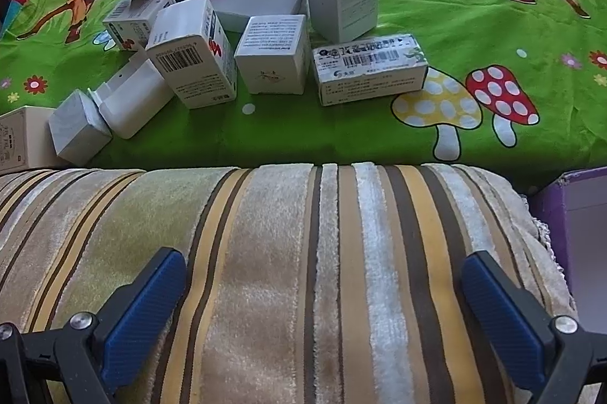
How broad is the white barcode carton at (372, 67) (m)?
around 0.041 metres

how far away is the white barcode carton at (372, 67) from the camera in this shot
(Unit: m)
around 0.206 metres

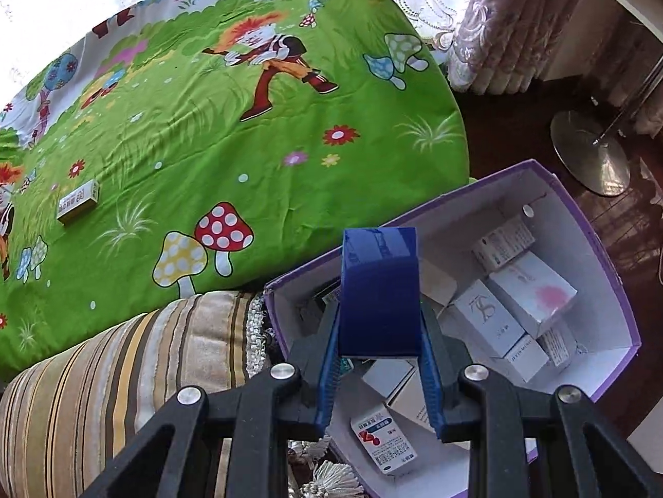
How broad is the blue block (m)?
around 0.027 metres

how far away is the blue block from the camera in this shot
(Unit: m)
around 0.106 metres

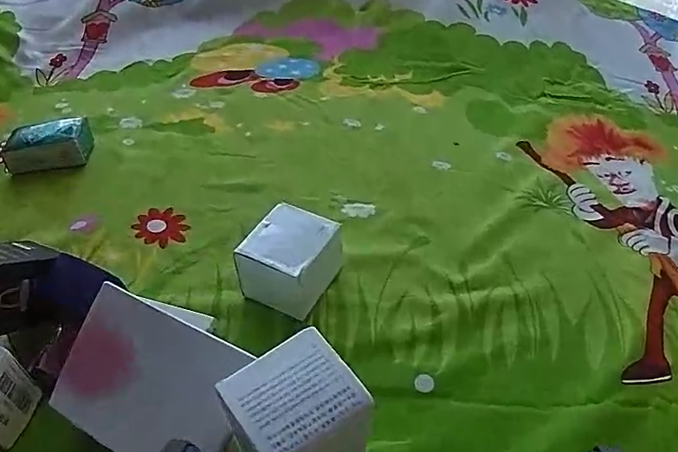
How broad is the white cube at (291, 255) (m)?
around 0.052 metres

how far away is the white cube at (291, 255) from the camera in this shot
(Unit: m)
around 0.263 metres

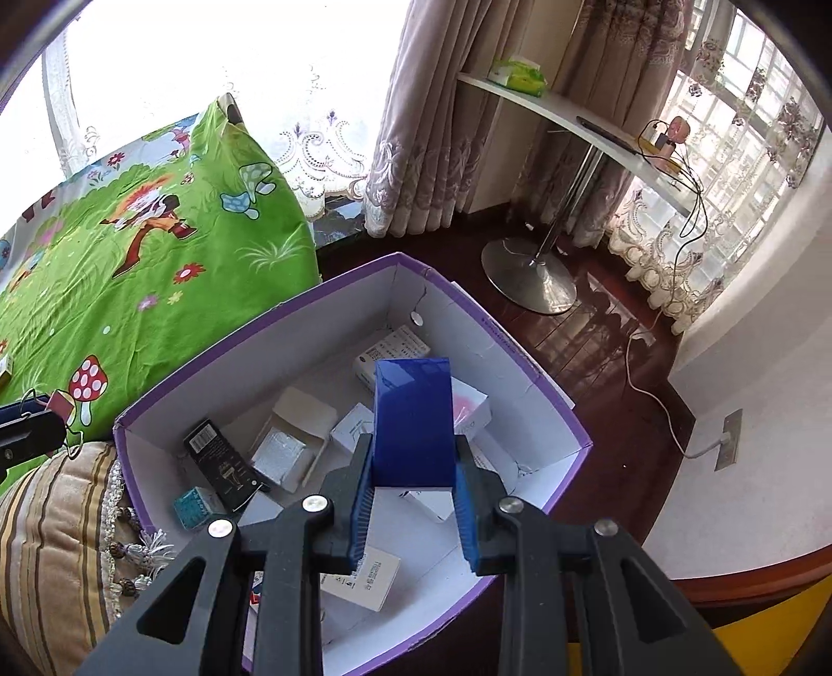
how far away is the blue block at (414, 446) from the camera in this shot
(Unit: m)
around 0.106 metres

